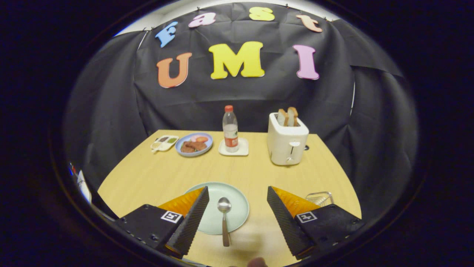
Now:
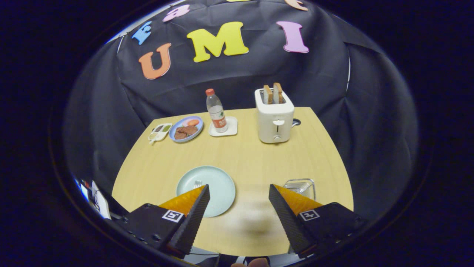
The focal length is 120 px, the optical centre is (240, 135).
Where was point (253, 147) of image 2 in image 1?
[265, 168]
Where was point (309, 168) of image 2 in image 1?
[319, 188]
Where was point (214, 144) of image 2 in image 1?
[223, 162]
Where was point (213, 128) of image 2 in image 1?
[223, 147]
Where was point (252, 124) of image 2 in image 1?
[263, 147]
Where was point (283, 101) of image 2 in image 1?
[298, 124]
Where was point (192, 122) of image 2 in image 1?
[201, 139]
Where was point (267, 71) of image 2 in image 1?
[279, 97]
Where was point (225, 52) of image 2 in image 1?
[242, 72]
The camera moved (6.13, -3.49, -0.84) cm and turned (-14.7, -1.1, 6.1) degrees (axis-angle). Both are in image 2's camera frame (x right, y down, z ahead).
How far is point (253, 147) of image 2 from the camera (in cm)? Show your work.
Match in image 1: (265, 168)
Lens distortion: too large to triangulate
Estimated depth ~ 47.5 cm
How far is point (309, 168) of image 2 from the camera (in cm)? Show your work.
Match in image 1: (319, 188)
Lens distortion: too large to triangulate
Estimated depth ~ 35.8 cm
